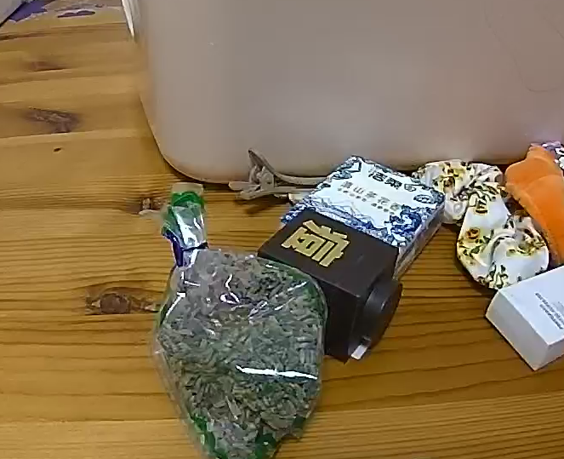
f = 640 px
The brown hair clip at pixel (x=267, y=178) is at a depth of 274 mm.
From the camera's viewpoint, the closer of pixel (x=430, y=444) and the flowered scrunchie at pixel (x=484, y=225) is pixel (x=430, y=444).
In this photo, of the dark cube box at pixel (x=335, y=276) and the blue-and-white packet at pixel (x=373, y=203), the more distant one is the blue-and-white packet.
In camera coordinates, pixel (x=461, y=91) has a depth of 281 mm.
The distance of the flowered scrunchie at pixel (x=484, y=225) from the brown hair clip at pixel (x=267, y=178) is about 94 mm.
